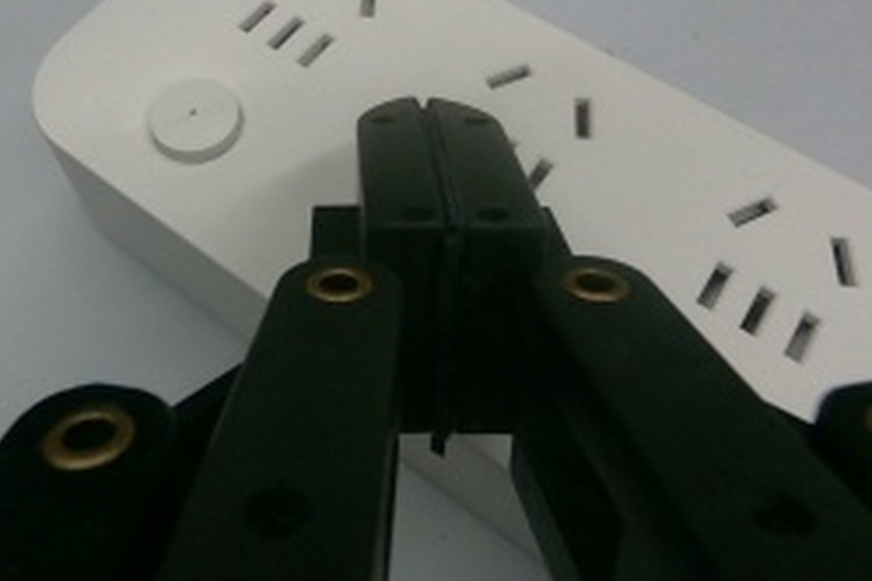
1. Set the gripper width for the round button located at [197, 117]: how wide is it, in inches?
0.6 in
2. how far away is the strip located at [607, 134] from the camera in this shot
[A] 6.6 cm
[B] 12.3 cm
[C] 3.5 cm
B
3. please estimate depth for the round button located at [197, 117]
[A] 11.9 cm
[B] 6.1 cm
A
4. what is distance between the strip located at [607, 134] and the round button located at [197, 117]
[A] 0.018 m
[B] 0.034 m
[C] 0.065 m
C
